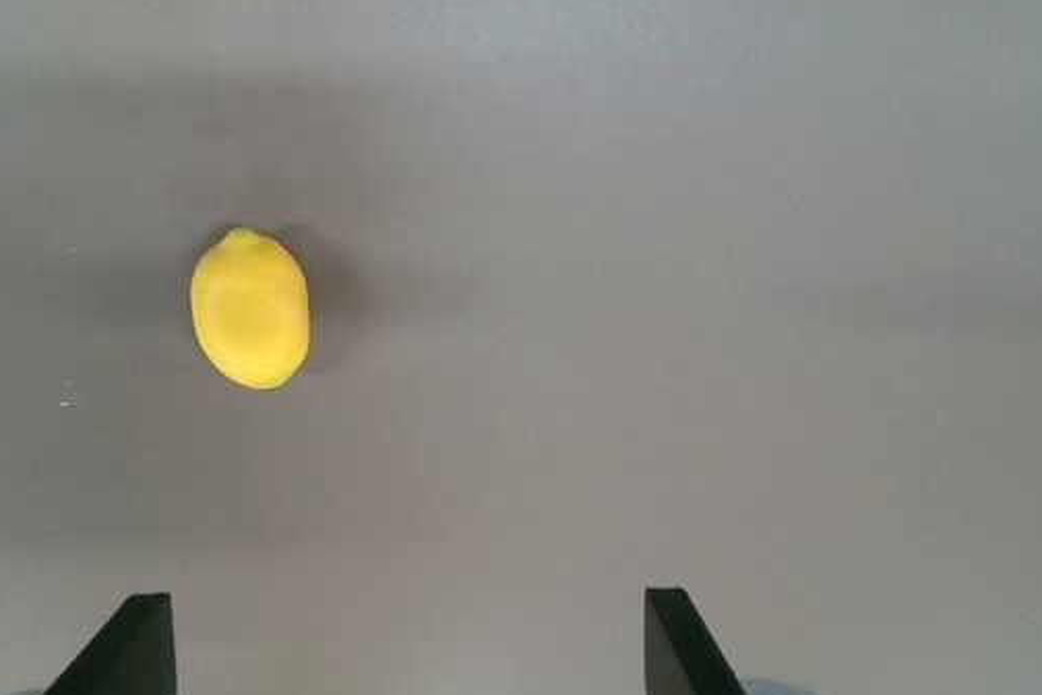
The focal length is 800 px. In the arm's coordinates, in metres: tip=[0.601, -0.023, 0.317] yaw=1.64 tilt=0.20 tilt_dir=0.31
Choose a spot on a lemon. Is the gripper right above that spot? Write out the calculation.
Lemon: pixel (247, 284)
Spot straight below the gripper: (411, 251)
Gap right in the image ≈ -0.084 m
Gap up in the image ≈ -0.003 m
Image right, in the arm's axes = (cos(yaw), sin(yaw)) = (cos(1.64), sin(1.64)) = (-0.069, 0.998)
Image up, in the arm's axes = (-sin(yaw), cos(yaw)) = (-0.998, -0.069)
Move = gap right · image right + gap up · image up = -0.084 · (-0.069, 0.998) + (-0.003) · (-0.998, -0.069) = (0.009, -0.084) m
Goal = tip + move = (0.601, -0.023) + (0.009, -0.084) = (0.610, -0.107) m
Length of the move = √(0.009² + (-0.084)²) = 0.084 m
Lined up (within 0.02 m)? 0.084 ≥ 0.02, so no
